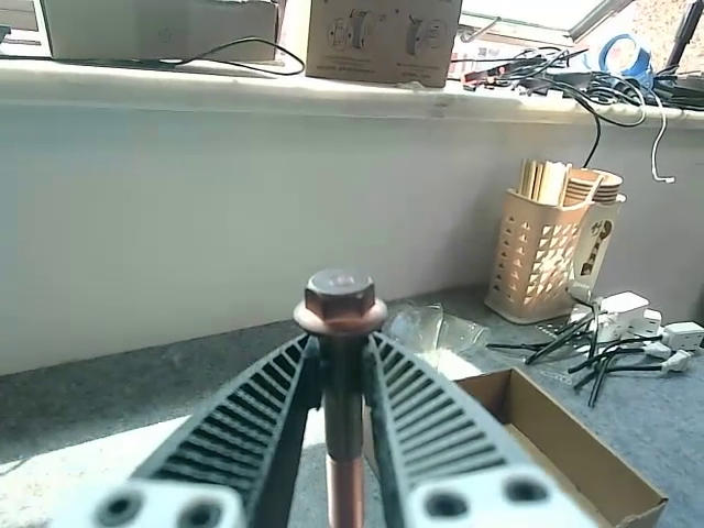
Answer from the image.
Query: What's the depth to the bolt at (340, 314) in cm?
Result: 10.6 cm, roughly.
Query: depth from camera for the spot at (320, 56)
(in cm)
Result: The depth is 51.2 cm.
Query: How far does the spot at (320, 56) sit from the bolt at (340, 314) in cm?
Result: It's about 46.4 cm.
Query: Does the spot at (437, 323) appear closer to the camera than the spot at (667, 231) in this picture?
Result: Yes
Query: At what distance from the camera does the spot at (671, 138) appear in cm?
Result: Looks like 78.6 cm.
